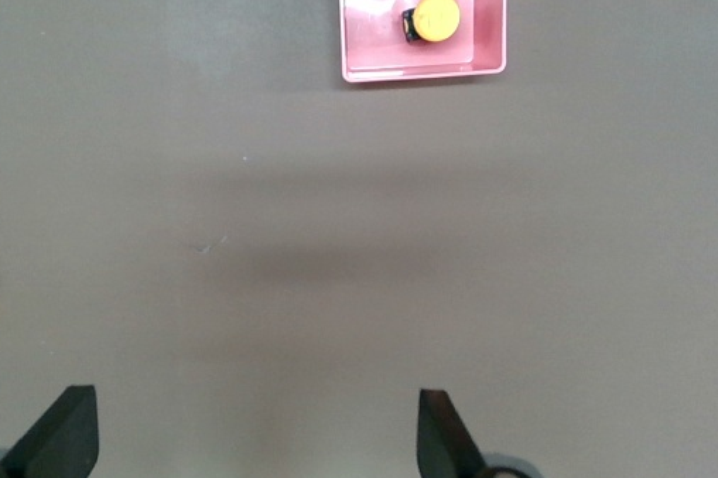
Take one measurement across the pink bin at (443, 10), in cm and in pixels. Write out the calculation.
Actual span: about 15.3 cm
Edge pixels: (340, 16), (505, 7)
Apparent span = sqrt((505 - 340)^2 + (16 - 7)^2) = 165 px
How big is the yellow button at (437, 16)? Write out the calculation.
Actual span: about 4.0 cm
Edge pixels: (419, 35), (454, 0)
Apparent span = sqrt((454 - 419)^2 + (35 - 0)^2) = 49 px
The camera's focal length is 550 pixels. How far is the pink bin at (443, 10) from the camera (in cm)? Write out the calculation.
Depth = focal length * actual span / apparent span = 550 * 15.3 / 165 = 51.0 cm
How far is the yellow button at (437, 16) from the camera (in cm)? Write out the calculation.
Depth = focal length * actual span / apparent span = 550 * 4.0 / 49 = 44.9 cm
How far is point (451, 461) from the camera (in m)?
0.115
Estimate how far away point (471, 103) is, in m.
0.556
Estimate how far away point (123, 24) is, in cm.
54.5
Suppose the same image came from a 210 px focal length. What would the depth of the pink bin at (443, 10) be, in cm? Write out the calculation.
Depth = focal length * actual span / apparent span = 210 * 15.3 / 165 = 19.5 cm
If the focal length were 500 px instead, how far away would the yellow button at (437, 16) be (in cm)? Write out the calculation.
Depth = focal length * actual span / apparent span = 500 * 4.0 / 49 = 40.8 cm
